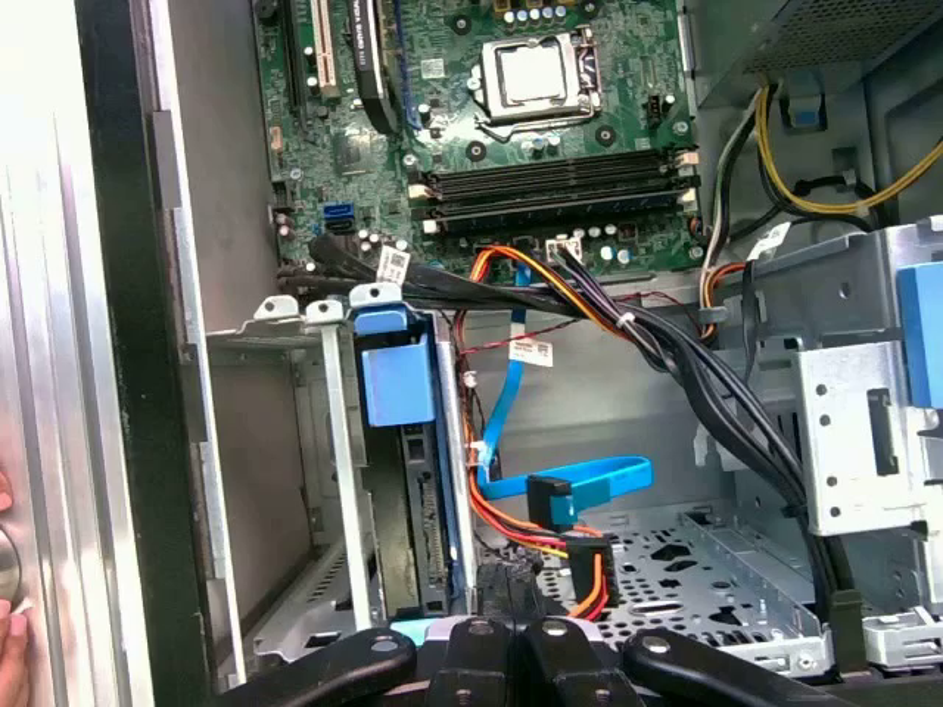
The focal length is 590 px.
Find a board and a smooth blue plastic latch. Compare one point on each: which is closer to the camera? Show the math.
Board: pixel (329, 158), depth ≈ 33.7 cm
Smooth blue plastic latch: pixel (918, 280), depth ≈ 17.9 cm
Compare the depths: 17.9 < 33.7
Answer: smooth blue plastic latch
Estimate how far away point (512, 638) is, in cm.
11.3
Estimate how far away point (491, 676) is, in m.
0.10
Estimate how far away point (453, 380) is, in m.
0.21
